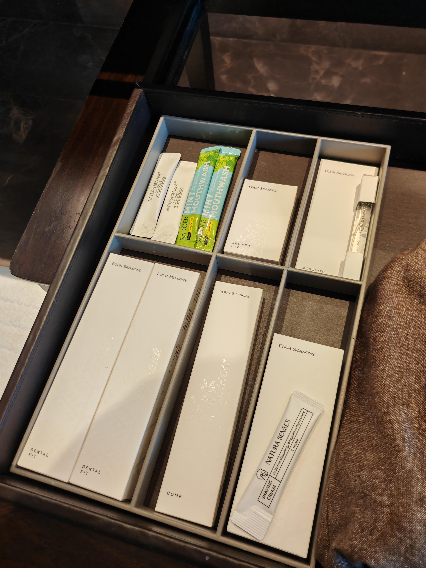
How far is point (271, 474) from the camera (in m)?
0.324
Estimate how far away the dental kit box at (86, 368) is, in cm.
38.7
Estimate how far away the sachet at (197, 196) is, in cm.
46.9
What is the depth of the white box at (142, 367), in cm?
38.6
